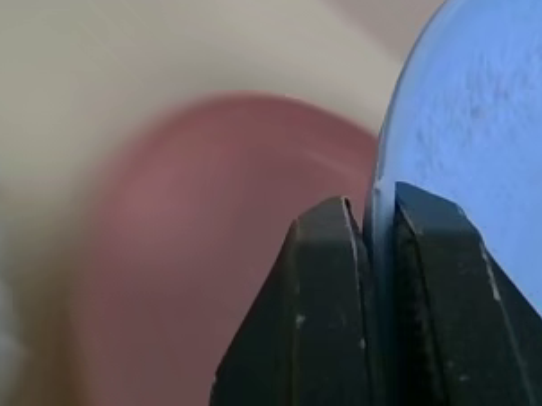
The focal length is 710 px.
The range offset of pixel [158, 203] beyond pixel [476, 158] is 0.10 meters.
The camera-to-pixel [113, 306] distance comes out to 0.19 meters.
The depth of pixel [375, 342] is 0.07 meters.
